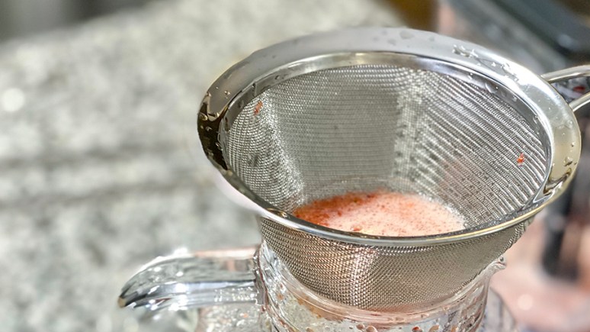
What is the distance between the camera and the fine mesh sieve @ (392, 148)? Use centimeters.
Approx. 52.7 centimeters
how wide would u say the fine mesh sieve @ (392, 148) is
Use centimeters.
Approx. 14.2 centimeters
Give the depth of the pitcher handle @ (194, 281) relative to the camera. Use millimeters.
Approx. 501 millimeters
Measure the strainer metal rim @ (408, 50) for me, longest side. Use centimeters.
Approx. 13.8 centimeters
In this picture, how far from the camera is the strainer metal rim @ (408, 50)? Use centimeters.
Approx. 49.9 centimeters
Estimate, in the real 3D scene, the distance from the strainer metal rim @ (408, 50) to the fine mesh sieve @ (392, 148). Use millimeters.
Approx. 46 millimeters
